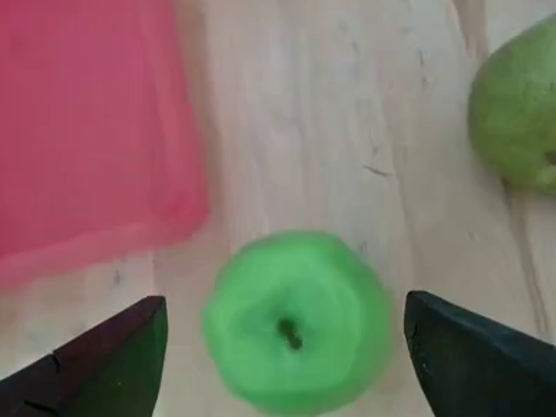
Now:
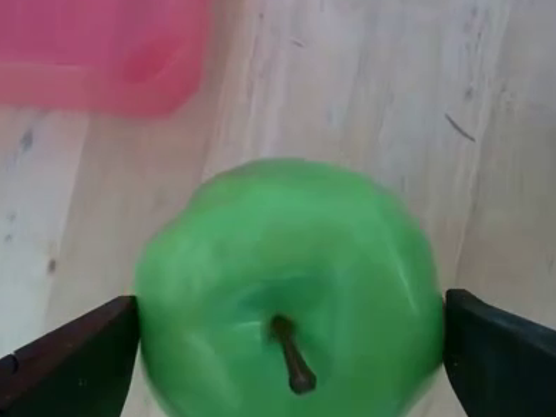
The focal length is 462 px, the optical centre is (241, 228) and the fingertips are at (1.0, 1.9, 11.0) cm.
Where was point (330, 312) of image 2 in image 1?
[310, 309]
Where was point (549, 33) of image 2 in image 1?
[409, 96]
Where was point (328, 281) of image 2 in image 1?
[305, 294]
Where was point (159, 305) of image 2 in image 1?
[220, 329]
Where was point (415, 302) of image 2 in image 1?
[355, 289]
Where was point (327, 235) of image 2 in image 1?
[297, 269]
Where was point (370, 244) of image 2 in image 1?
[321, 267]
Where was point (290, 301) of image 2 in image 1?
[287, 310]
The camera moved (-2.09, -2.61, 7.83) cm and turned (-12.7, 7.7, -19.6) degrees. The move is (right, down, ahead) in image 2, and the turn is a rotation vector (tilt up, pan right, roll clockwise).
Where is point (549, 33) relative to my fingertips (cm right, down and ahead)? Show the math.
In image 1: (409, 96)
Lens distortion: small
With the camera's turn undone = (409, 96) rotated by (12.7, -7.7, 19.6) degrees = (405, 45)
Parallax in x = 405 - 549 = -144 px
Pixels from centre = 405 - 241 = 164 px
Depth = (focal length · move right - pixels from centre · move ahead) / parallax = (462 · (-2.09) - 164 · 7.83) / (-144) = (-965.58 - 1284.12) / (-144) = -2249.7 / (-144) = 15.6 cm
Right of the camera ≈ 10.6 cm
Down from the camera ≈ -6.7 cm
Offset = (right, down, depth) - fingertips = (10.6, -6.7, 15.6) - (1.0, 1.9, 11.0) = (9.6, -8.6, 4.6) cm
Between the fingers? no
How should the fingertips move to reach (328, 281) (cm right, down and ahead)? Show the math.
In image 1: (305, 294)
Lens distortion: small
With the camera's turn undone = (305, 294) rotated by (12.7, -7.7, 19.6) degrees = (235, 200)
Parallax in x = 235 - 328 = -93 px
Pixels from centre = 235 - 241 = -6 px
Depth = (focal length · move right - pixels from centre · move ahead) / parallax = (462 · (-2.09) - (-6) · 7.83) / (-93) = (-965.58 - (-46.98)) / (-93) = -918.6 / (-93) = 9.9 cm
Right of the camera = (x - centre x) · depth / focal length = (328 - 241) · 9.9 / 462 = 1.9 cm
Down from the camera = (y - centre y) · depth / focal length = (281 - 228) · 9.9 / 462 = 1.1 cm
Offset = (right, down, depth) - fingertips = (1.9, 1.1, 9.9) - (1.0, 1.9, 11.0) = (0.9, -0.8, -1.1) cm
Between the fingers? maybe
